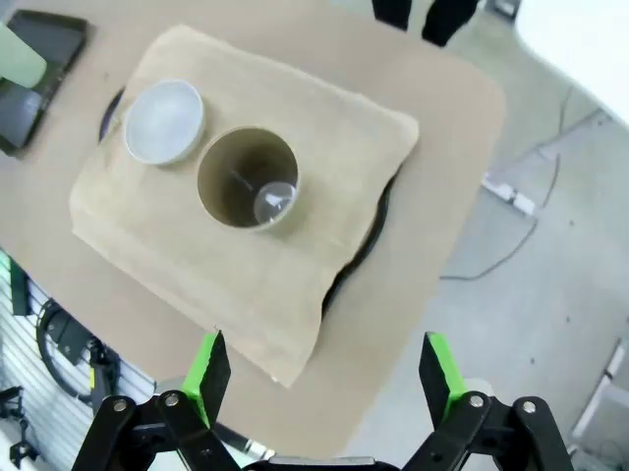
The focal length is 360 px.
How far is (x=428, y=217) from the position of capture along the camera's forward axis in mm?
426

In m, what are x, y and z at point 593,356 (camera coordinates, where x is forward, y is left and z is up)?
(1.235, -1.258, -0.519)

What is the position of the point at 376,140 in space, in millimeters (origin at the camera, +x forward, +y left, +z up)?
(419, -70, 126)

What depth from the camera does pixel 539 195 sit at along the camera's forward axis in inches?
50.96

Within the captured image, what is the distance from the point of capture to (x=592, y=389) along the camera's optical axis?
4.015ft

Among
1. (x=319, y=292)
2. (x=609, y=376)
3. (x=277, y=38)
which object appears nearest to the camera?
(x=319, y=292)

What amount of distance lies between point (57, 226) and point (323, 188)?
42.5 centimetres

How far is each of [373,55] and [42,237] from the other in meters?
0.587

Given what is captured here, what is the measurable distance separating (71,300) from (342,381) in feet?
1.375

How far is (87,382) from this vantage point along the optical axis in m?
0.587

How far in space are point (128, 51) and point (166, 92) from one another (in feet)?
0.590

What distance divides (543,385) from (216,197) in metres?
1.559

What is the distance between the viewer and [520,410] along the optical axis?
84mm

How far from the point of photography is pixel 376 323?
42.2 cm

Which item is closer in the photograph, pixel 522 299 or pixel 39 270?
pixel 39 270

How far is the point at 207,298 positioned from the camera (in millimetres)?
434

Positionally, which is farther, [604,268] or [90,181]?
[604,268]

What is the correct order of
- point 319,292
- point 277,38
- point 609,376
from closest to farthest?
point 319,292 < point 277,38 < point 609,376

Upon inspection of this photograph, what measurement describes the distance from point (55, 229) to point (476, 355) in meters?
1.406

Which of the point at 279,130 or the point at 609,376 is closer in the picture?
the point at 279,130

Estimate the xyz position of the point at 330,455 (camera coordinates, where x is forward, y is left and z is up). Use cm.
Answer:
(41.4, -1.5, -28.1)

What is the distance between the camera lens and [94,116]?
46.7 cm

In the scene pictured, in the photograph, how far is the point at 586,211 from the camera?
4.182 ft
